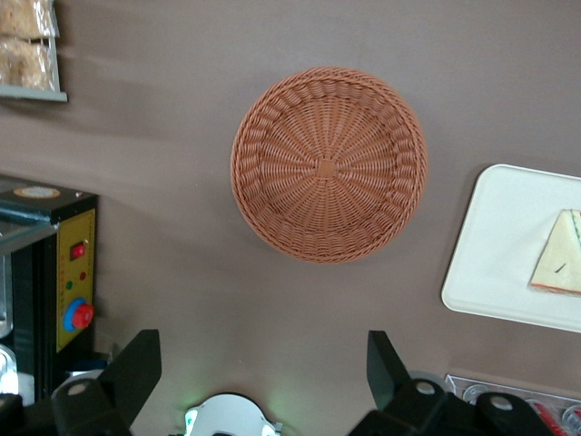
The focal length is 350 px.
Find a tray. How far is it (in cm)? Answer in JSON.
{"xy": [499, 255], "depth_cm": 60.2}
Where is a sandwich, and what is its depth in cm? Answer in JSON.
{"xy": [562, 265], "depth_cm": 60.0}
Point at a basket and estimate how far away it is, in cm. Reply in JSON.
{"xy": [329, 163], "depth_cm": 56.0}
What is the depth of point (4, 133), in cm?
59.4
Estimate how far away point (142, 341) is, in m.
0.134
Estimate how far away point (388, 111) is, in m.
0.511
